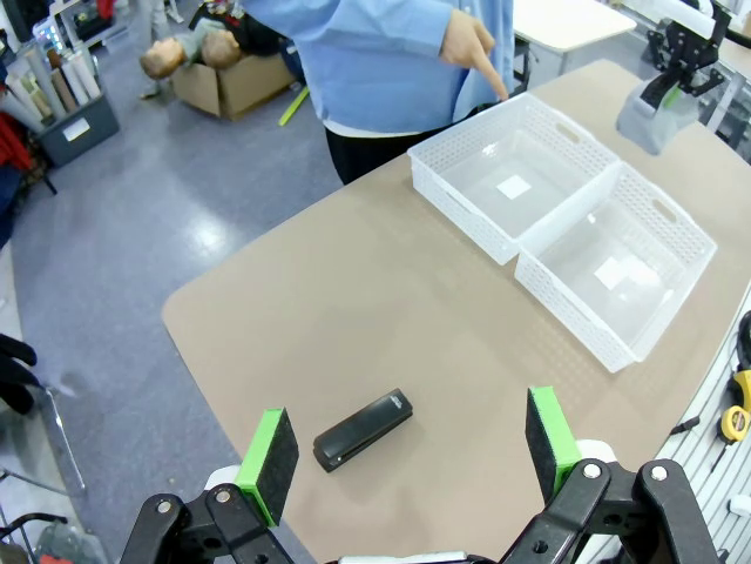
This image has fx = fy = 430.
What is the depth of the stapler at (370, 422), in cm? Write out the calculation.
Physical size ~ 11.5 cm
Edge pixels: (317, 459), (406, 399)
Apparent size = sqrt((406 - 317)**2 + (459 - 399)**2) = 107 px
Distance from the camera = focal length * physical size / apparent size = 430 * 11.5 / 107 = 46.2 cm
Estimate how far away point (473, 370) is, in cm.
50.9
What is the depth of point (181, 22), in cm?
304.0
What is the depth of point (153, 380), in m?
1.428
